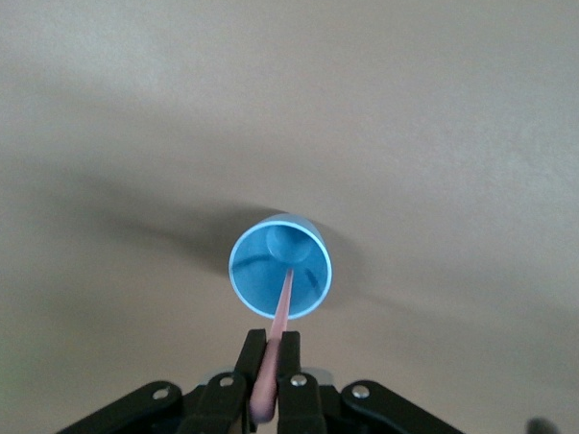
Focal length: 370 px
Query: What's the camera depth reading for the spot at <15, 411>, in m? Answer in JSON.
Result: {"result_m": 0.448}
Query: Depth check: which is nearer the camera, the spot at <119, 279> or the spot at <527, 27>? Answer in JSON.
Result: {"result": "spot at <527, 27>"}
Query: Depth estimate for the spot at <389, 349>, please. Give it in m. Answer in JSON.
Result: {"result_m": 0.395}
